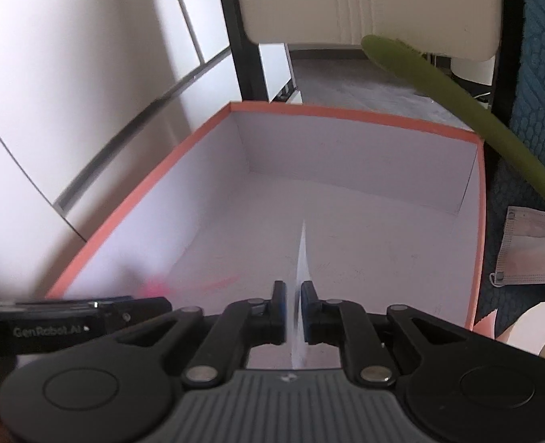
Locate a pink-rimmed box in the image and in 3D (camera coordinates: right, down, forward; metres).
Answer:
(365, 118), at (0.096, -0.108, 0.285)

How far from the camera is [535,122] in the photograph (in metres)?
0.19

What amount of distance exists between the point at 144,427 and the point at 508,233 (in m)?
0.36

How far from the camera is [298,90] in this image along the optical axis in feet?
2.87

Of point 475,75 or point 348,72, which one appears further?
point 348,72

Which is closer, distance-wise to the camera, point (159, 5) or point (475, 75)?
point (159, 5)

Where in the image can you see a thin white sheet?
(303, 249)

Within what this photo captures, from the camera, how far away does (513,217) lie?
24.8 cm

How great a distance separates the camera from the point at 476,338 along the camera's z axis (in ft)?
0.19

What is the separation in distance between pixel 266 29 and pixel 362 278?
0.31m

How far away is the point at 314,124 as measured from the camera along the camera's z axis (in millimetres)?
321

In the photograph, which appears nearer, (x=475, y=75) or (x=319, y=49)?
(x=475, y=75)

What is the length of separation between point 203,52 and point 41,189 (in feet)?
1.23

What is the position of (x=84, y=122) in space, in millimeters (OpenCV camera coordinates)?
(-257, -132, 327)

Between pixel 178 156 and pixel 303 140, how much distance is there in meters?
0.15

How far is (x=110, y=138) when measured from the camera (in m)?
0.37

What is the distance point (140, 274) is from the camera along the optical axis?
0.31 m

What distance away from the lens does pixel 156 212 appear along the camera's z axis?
31.3cm

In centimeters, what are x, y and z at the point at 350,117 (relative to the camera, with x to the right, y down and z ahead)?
(8.2, -11.1, 29.3)
